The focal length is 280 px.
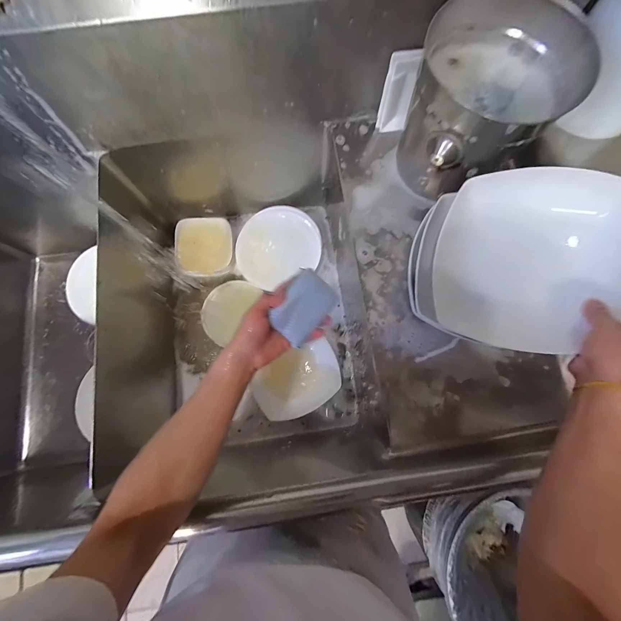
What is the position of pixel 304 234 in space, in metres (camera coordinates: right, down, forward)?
(-0.017, -0.200, 0.736)

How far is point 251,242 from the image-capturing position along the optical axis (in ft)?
2.435

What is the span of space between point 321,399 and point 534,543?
0.442 m

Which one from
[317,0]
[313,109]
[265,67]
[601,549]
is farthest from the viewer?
[313,109]

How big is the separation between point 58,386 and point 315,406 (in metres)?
0.741

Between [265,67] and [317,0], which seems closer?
[317,0]

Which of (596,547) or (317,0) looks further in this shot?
(317,0)

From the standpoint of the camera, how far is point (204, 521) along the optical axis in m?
0.349

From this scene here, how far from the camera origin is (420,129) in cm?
43.8

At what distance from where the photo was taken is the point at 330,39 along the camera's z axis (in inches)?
16.26

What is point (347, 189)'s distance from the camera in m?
0.519

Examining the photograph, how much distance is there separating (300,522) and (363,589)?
0.575 feet

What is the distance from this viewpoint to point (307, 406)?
671 millimetres

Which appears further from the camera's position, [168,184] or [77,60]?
[168,184]

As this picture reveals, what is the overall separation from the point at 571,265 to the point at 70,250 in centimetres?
123.5

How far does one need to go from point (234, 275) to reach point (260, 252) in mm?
105

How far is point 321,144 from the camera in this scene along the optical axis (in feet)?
1.963

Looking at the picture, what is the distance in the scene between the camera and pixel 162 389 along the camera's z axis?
27.00 inches

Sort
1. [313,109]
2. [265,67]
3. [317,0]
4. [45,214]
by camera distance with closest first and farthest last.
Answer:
[317,0] → [265,67] → [313,109] → [45,214]

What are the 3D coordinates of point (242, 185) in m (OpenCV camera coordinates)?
(-0.174, -0.321, 0.718)

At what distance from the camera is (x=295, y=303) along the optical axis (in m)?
0.406

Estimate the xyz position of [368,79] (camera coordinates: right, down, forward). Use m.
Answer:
(0.105, -0.416, 0.503)

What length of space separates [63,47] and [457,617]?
1293 millimetres
